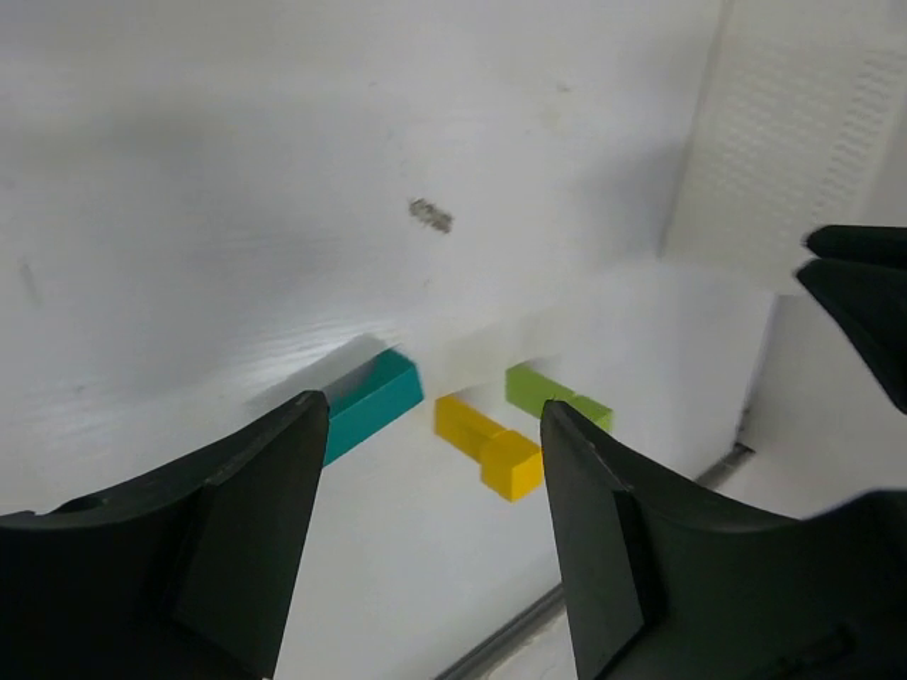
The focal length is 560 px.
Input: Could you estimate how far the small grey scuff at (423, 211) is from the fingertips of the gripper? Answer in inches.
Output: 6.4 inches.
